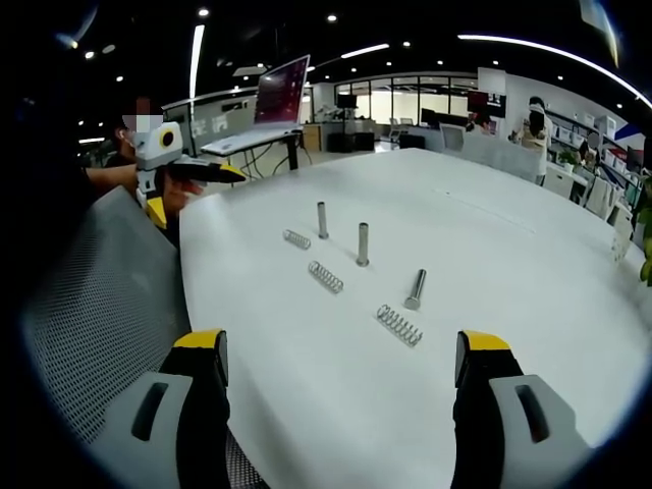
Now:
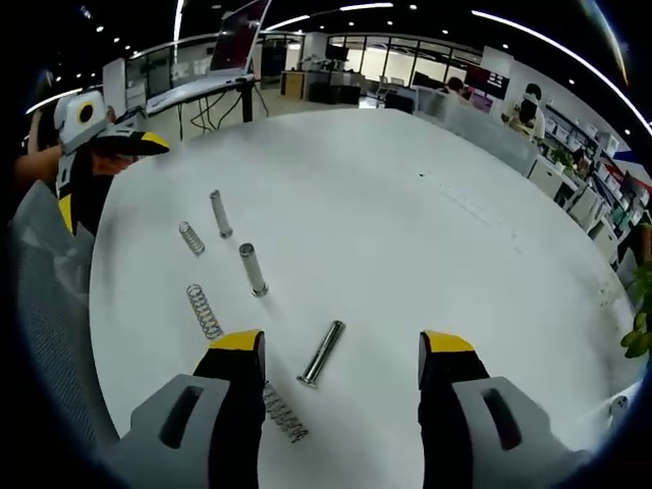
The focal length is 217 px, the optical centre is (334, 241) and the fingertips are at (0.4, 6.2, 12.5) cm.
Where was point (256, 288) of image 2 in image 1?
[362, 260]
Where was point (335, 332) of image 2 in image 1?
[421, 276]
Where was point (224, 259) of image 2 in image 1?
[329, 249]
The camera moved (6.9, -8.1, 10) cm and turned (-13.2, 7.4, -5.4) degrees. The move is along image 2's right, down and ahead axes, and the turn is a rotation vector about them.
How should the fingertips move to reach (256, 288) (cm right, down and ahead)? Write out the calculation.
Same point in image 1: (362, 260)
Lens distortion: too large to triangulate
Estimated depth ≈ 17.8 cm
Right of the camera ≈ -6.8 cm
Down from the camera ≈ 4.1 cm
Offset = (right, down, depth) − fingertips = (-6.8, 4.1, 17.8) − (0.4, 6.2, 12.5) = (-7.2, -2.1, 5.3) cm
Would closing now pinch that exact spot? no
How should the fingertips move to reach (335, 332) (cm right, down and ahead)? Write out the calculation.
Same point in image 1: (421, 276)
Lens distortion: small
Without the rotation = (421, 276) rotated by (13.2, -7.4, 5.4) degrees = (388, 232)
Disparity in y = 232 − 332 = -100 px
Pixels from centre = 232 − 241 = -9 px
Depth = (focal length × move down − pixels from centre × move ahead) / disparity = (217 × (-8.1) − (-9) × 10) / (-100) = (-1757.7 − (-90)) / (-100) = -1667.7 / (-100) = 16.7 cm
Right of the camera ≈ 0.1 cm
Down from the camera ≈ 7.4 cm
Offset = (right, down, depth) − fingertips = (0.1, 7.4, 16.7) − (0.4, 6.2, 12.5) = (-0.3, 1.2, 4.2) cm
Would closing now pinch that exact spot? no
